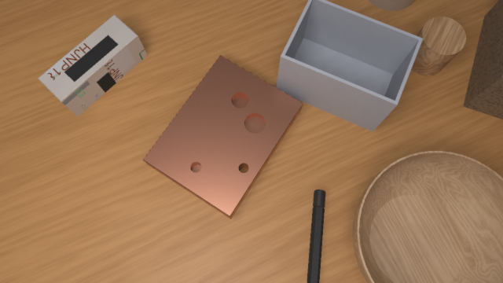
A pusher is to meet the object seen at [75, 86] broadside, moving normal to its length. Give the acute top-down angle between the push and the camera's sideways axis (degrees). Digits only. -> 43
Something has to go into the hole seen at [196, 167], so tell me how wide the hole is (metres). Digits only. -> 0.01
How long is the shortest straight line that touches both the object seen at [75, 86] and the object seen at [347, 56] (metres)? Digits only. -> 0.13
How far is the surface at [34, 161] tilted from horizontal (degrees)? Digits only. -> 0
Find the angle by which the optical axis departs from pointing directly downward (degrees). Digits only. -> 17
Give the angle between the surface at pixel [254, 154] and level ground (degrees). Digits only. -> 0
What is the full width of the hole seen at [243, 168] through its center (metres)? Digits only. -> 0.01
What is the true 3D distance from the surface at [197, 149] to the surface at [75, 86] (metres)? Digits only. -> 0.12
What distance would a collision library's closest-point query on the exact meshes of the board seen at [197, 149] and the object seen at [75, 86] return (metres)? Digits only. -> 0.06
